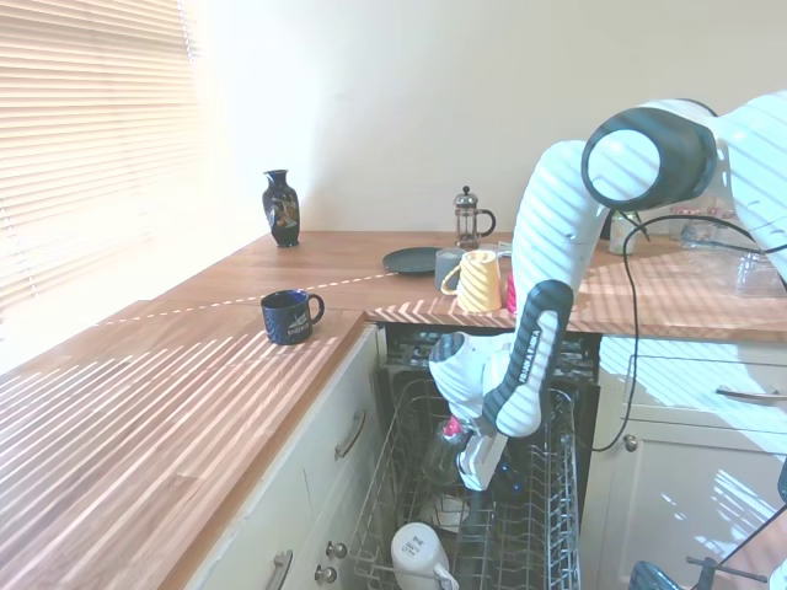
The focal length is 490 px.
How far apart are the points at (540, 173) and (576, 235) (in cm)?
8.9
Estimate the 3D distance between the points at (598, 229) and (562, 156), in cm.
10.7
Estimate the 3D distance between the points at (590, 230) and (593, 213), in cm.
2.3
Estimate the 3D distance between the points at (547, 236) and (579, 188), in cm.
6.9
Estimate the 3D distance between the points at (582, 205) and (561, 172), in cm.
4.8
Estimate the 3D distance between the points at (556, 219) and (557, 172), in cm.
5.6
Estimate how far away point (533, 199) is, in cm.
61.7
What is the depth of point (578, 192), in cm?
58.3
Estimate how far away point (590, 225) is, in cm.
60.6
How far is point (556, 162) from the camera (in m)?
0.587
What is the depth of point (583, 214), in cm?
59.5
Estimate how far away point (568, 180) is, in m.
0.581
